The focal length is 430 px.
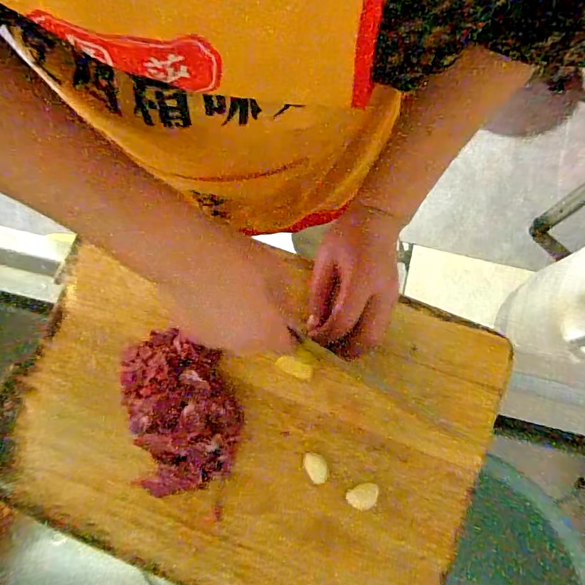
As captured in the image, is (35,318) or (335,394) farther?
(35,318)

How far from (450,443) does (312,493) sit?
0.138 metres

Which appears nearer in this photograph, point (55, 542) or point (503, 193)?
point (55, 542)

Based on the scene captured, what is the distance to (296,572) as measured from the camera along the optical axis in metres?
0.368

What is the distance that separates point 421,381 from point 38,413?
1.193 feet

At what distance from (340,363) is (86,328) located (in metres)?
0.253

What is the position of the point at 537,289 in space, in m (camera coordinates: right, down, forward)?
(0.566, -0.005, 0.971)

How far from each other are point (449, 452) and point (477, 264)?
1.008 metres

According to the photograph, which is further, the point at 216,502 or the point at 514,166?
the point at 514,166

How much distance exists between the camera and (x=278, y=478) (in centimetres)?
39.1

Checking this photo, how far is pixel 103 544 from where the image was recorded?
1.260 feet

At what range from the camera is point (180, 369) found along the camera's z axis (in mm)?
379

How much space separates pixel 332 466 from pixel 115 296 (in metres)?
0.269

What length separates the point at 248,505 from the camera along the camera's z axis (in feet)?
1.280

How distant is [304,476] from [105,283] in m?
0.272

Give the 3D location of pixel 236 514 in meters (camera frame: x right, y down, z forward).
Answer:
(-0.051, 0.204, 0.389)

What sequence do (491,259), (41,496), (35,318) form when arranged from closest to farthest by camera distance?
(41,496) < (35,318) < (491,259)

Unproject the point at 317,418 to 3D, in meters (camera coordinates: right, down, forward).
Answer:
(0.024, 0.119, 0.398)

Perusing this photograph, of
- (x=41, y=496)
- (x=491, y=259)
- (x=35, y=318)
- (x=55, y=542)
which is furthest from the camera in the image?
(x=491, y=259)

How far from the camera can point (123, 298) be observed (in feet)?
1.429

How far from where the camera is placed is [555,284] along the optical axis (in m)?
0.914

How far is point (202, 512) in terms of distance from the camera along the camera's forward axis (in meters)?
0.391

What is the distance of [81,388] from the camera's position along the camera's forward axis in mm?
415
